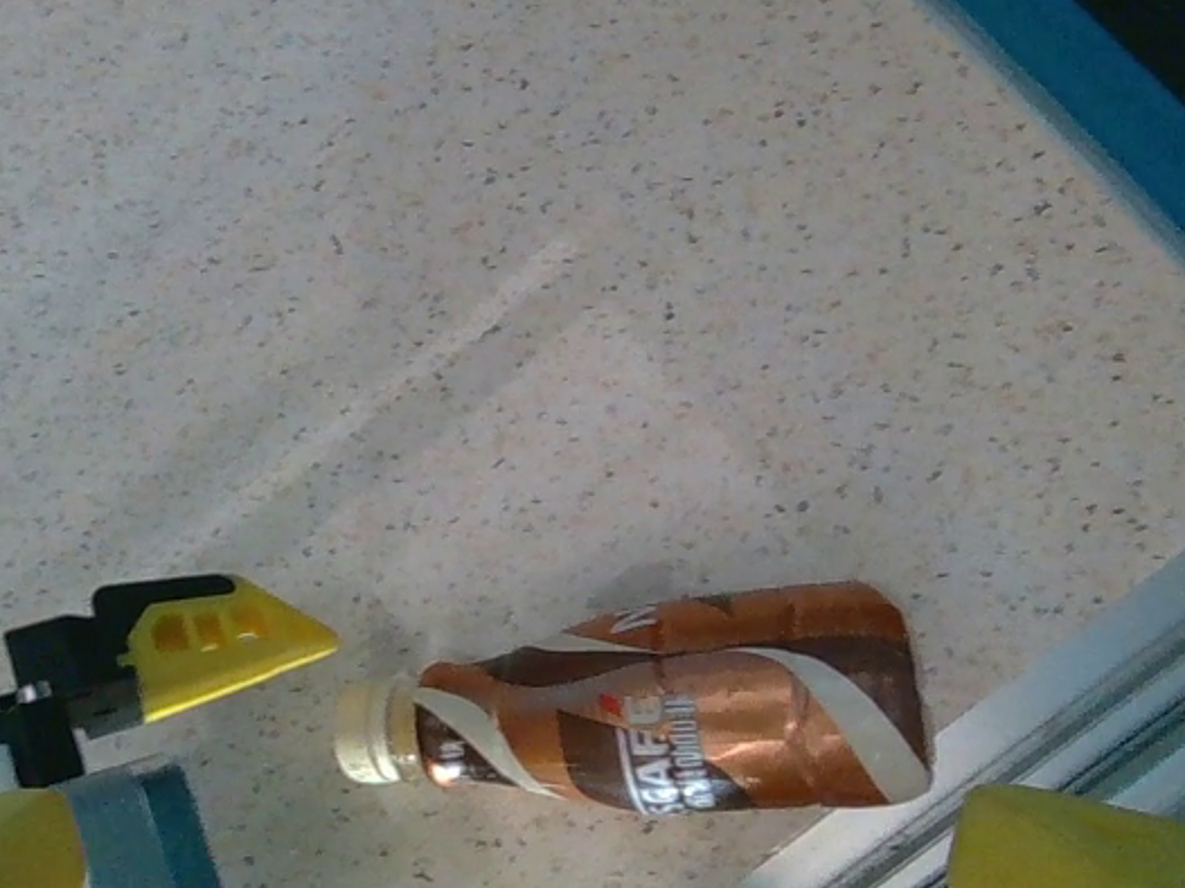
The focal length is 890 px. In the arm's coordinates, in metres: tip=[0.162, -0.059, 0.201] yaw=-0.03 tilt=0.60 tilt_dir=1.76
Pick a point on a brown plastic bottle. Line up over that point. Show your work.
Brown plastic bottle: pixel (676, 722)
Going straight down, the gripper lands at: (586, 705)
Offset right in the picture ≈ 0.023 m
Offset up in the picture ≈ -0.003 m
Picture right, in the arm's axes = (cos(yaw), sin(yaw)) = (cos(-0.03), sin(-0.03)) = (1.000, -0.030)
Picture up, in the arm's axes = (-sin(yaw), cos(yaw)) = (0.030, 1.000)
Move = offset right × picture right + offset up × picture up = 0.023 × (1.000, -0.030) + (-0.003) × (0.030, 1.000) = (0.023, -0.004) m
Goal = tip + move = (0.162, -0.059) + (0.023, -0.004) = (0.185, -0.063) m
Distance to move = √(0.023² + (-0.004)²) = 0.023 m
Lined up already (within 0.02 m)? 0.023 ≥ 0.02, so no
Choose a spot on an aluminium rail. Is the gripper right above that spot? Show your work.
Aluminium rail: pixel (1037, 699)
Going straight down, the gripper lands at: (586, 705)
Offset right in the picture ≈ 0.134 m
Offset up in the picture ≈ -0.003 m
Picture right, in the arm's axes = (cos(yaw), sin(yaw)) = (cos(-0.03), sin(-0.03)) = (1.000, -0.030)
Picture up, in the arm's axes = (-sin(yaw), cos(yaw)) = (0.030, 1.000)
Move = offset right × picture right + offset up × picture up = 0.134 × (1.000, -0.030) + (-0.003) × (0.030, 1.000) = (0.134, -0.007) m
Goal = tip + move = (0.162, -0.059) + (0.134, -0.007) = (0.296, -0.066) m
Distance to move = √(0.134² + (-0.007)²) = 0.134 m
Lined up (within 0.02 m)? 0.134 ≥ 0.02, so no
